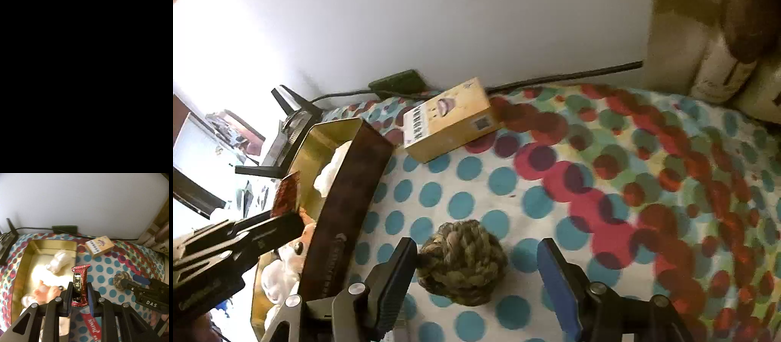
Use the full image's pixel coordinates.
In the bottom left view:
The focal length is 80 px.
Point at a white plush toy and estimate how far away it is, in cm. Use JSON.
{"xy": [59, 263], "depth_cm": 19.8}
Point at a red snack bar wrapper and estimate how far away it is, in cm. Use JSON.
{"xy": [80, 276], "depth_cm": 11.2}
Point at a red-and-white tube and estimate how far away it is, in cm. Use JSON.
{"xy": [92, 326], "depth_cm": 16.2}
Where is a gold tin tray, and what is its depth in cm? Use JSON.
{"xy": [31, 253], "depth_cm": 23.3}
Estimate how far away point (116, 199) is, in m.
0.172
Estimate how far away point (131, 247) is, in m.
0.286
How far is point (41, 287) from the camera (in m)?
0.160
